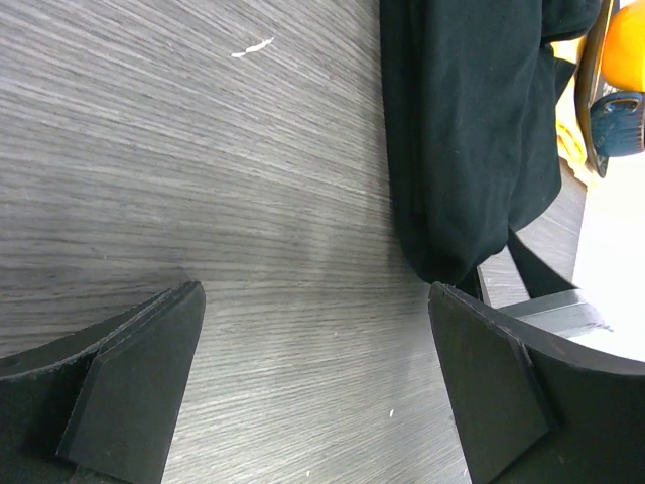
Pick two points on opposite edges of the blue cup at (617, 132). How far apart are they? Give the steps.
True span ≈ 8.5 cm
Edges: (617, 92), (617, 156)
Apparent span = 156 - 92 = 64 px
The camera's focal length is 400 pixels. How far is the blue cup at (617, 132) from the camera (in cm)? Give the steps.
Depth = focal length × true span / apparent span = 400 × 8.5 / 64 = 53.1 cm
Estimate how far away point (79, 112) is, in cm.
11.9
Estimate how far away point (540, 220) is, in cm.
47.0
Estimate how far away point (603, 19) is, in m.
0.471
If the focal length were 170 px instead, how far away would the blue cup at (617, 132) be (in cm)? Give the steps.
Depth = focal length × true span / apparent span = 170 × 8.5 / 64 = 22.6 cm
